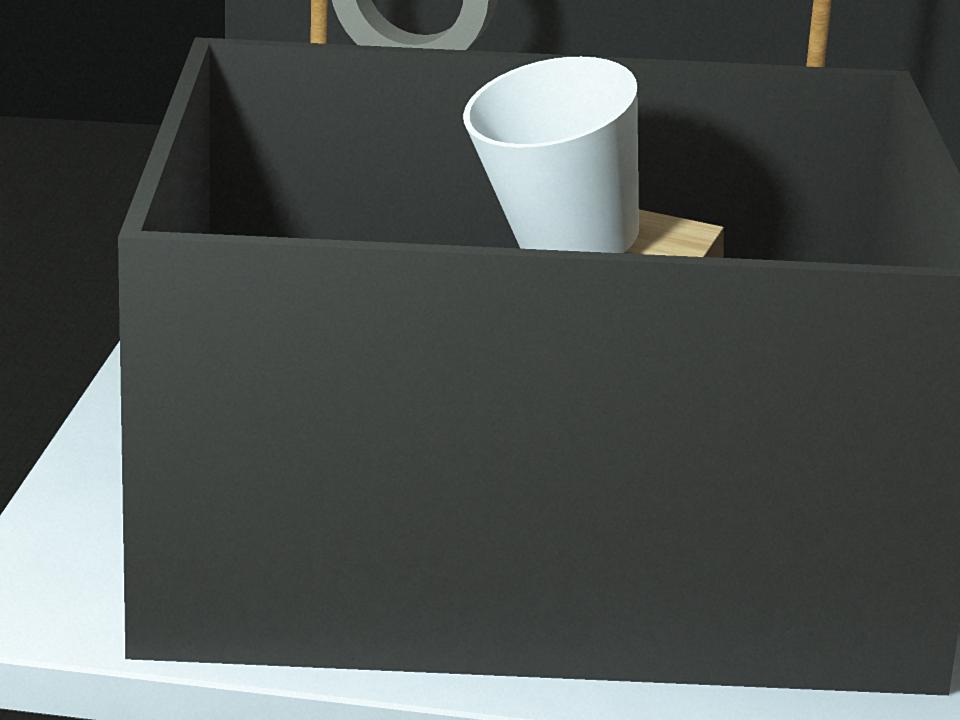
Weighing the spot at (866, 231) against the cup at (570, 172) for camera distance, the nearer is the cup at (570, 172).
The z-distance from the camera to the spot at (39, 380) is 3.60 m.
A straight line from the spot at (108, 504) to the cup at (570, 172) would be 0.32 m long.
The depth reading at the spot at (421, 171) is 1.37 m.
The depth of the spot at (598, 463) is 1.12 m.
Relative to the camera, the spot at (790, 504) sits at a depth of 1.13 m.
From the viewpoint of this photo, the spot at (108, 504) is 1.31 m away.
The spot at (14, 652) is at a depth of 1.17 m.
